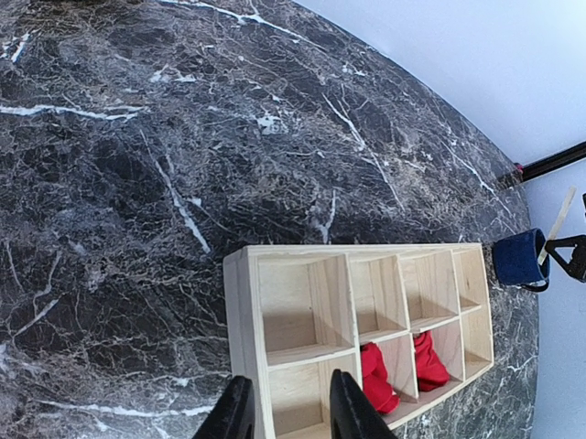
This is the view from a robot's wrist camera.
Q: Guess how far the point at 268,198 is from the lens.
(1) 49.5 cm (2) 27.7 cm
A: 2
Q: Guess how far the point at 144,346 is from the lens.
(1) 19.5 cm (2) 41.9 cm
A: 1
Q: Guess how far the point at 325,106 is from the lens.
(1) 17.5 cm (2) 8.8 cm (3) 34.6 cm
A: 3
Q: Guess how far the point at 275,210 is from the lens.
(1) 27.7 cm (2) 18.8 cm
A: 1
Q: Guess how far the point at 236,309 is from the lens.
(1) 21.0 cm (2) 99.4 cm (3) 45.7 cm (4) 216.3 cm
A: 1
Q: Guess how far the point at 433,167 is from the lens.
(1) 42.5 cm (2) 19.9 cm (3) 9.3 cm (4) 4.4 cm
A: 1
